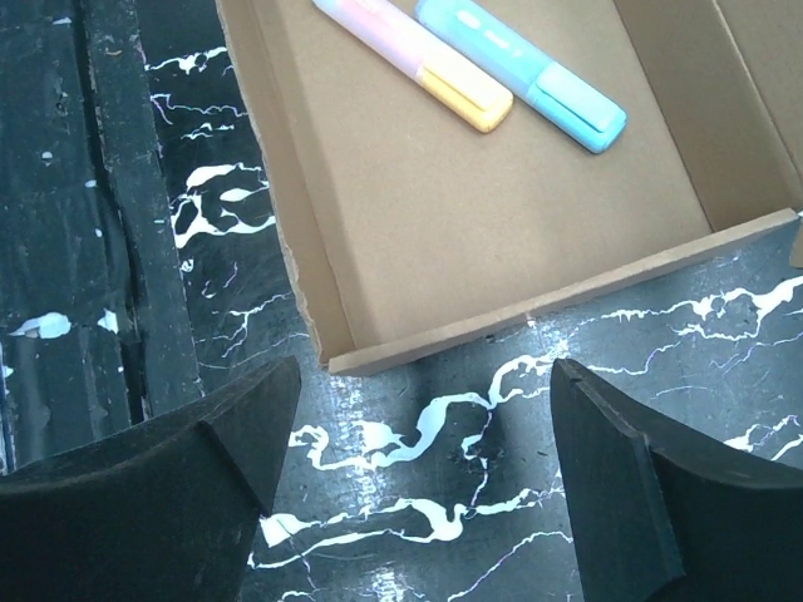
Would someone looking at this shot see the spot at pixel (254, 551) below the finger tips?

Yes.

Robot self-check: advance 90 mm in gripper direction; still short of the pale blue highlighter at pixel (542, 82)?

Yes

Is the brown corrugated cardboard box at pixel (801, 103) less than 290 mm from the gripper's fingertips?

Yes

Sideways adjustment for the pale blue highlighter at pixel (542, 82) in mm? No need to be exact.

54 mm right.

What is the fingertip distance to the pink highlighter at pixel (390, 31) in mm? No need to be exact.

I'd put it at 192 mm.

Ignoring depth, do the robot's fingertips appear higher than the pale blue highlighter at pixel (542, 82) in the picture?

No.

